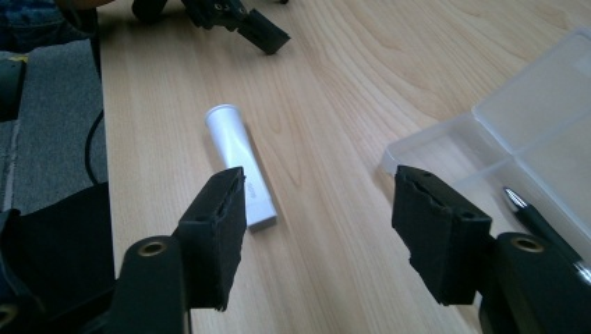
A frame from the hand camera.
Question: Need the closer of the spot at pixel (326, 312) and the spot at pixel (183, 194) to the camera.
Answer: the spot at pixel (326, 312)

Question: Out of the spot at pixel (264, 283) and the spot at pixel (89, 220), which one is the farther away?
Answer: the spot at pixel (89, 220)

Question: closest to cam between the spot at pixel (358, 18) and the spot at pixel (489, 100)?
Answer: the spot at pixel (489, 100)

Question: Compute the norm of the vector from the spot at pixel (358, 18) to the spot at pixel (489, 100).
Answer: approx. 15.1cm

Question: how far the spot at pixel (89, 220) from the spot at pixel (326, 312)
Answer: approx. 23.9cm

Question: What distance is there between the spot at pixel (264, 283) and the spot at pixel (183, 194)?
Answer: approx. 8.1cm

